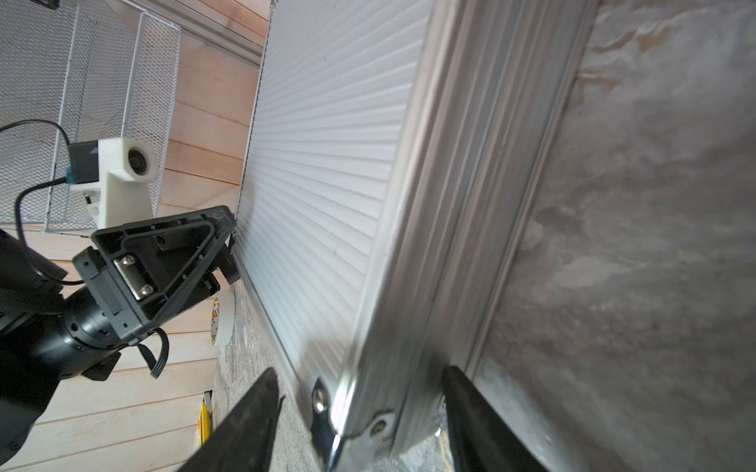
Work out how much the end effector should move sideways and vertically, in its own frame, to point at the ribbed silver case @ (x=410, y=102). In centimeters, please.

Move 1.1 cm to the right and 8.6 cm up.

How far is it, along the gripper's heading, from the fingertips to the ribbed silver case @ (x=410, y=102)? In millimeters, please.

Looks like 7 mm.

